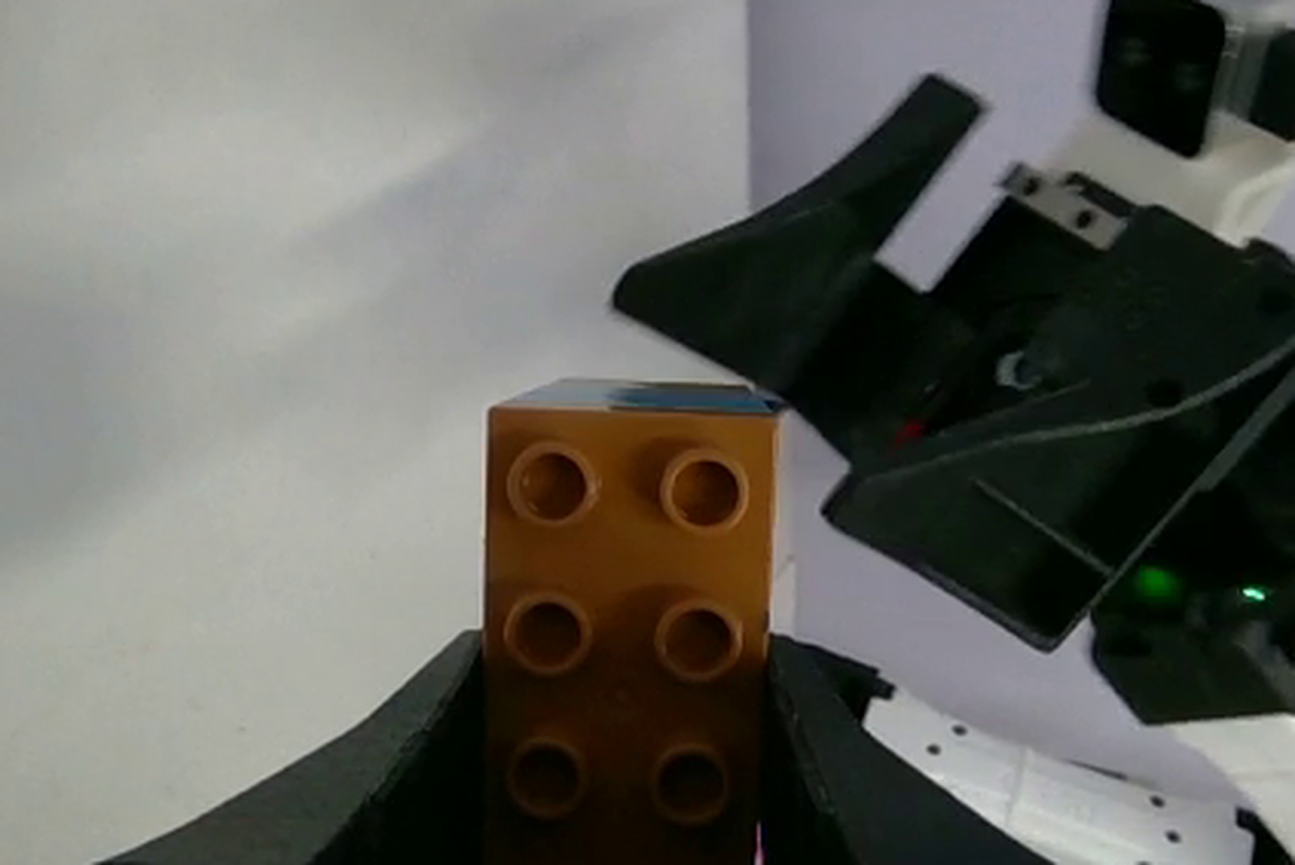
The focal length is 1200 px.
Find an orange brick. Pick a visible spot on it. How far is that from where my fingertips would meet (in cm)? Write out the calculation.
Where the fingertips would meet: pixel (623, 648), depth ≈ 14.9 cm
Orange brick: pixel (630, 496), depth ≈ 12.6 cm
Forward = object depth - fingertip depth = 12.6 - 14.9 = -2.3 cm
Right of the fingertips ≈ 0.2 cm
Down from the fingertips ≈ -1.9 cm
Distance = √(forward² + right² + down²) = √((-2.3)² + 0.2² + (-1.9)²) = 3.0 cm
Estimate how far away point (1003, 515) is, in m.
0.26
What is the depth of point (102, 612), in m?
0.35
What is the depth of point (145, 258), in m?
0.34
